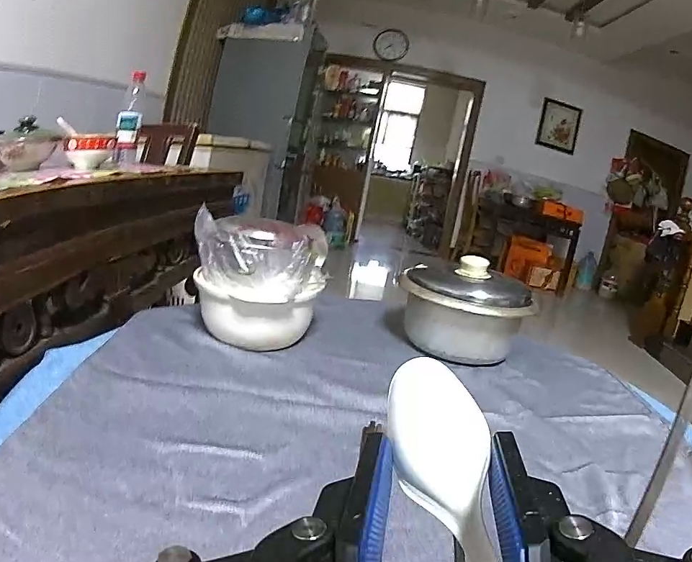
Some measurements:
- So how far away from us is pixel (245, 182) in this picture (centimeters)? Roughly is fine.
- around 234 cm
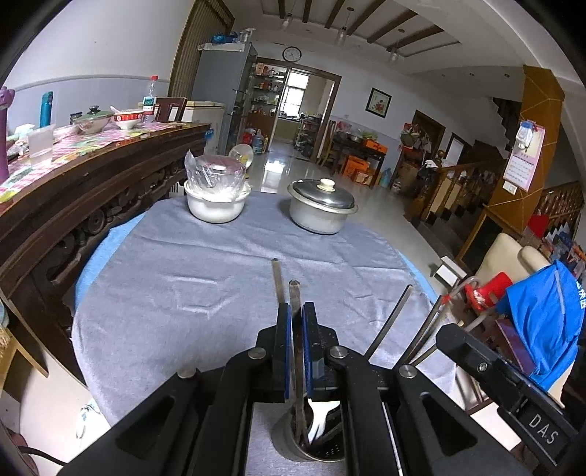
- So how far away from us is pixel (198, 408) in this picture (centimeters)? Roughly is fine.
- around 6 cm
